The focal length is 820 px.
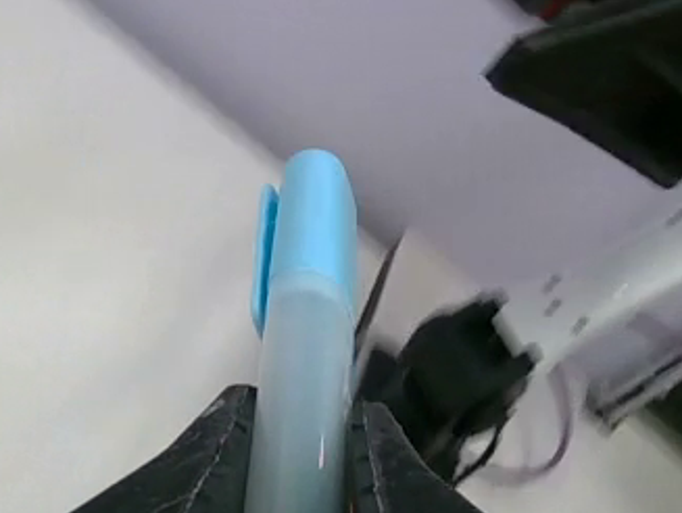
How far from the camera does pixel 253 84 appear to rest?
840 millimetres

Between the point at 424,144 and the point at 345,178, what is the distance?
663mm

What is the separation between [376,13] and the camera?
0.779 m

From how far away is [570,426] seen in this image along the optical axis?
845 mm

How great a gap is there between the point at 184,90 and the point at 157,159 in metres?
0.130

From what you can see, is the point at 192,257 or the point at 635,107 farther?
the point at 192,257

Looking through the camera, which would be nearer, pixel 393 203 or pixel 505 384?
pixel 505 384

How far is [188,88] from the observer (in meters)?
0.828

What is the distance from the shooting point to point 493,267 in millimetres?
881

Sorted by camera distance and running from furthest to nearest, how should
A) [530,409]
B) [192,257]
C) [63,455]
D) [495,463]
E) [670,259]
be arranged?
[530,409], [495,463], [192,257], [670,259], [63,455]

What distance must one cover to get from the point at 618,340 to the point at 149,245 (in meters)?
0.526

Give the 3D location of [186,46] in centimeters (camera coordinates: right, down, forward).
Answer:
(-15.4, -20.8, 83.6)

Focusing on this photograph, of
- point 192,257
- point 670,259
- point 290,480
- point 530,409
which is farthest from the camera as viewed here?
point 530,409

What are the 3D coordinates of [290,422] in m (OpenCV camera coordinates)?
(-0.008, 0.025, 0.124)

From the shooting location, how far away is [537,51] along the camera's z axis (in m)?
0.190

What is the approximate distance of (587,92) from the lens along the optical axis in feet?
0.673

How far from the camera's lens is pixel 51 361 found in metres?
0.511

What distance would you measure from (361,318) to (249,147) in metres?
0.210

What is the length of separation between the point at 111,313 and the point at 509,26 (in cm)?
44.1

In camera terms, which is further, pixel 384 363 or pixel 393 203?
pixel 393 203

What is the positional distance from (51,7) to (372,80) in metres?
0.305

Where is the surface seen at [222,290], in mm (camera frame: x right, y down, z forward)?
(-95, 28, 655)

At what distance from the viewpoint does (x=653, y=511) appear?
2.800ft
